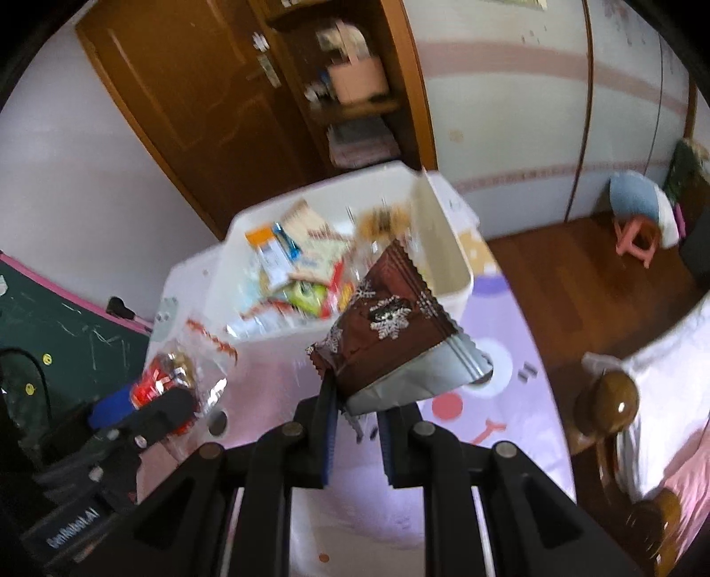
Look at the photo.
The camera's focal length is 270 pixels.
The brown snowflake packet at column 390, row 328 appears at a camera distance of 8.8 centimetres.
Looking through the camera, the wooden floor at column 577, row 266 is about 95.3 centimetres away.
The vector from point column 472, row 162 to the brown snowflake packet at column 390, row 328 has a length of 96.9 centimetres.
